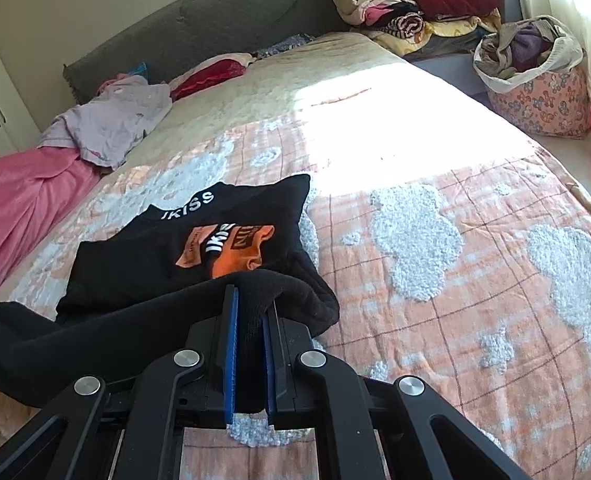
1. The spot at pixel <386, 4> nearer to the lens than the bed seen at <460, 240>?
No
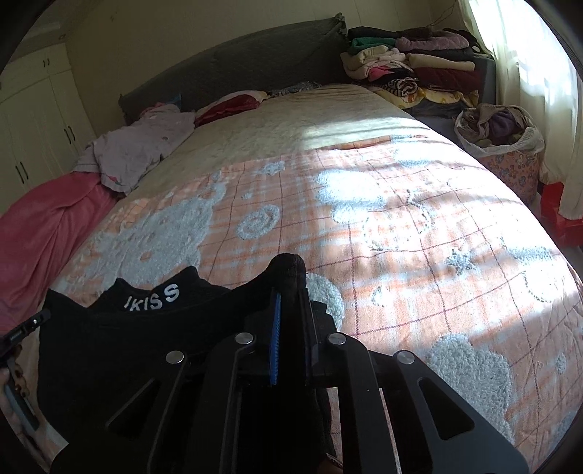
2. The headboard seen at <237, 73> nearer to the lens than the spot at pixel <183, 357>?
No
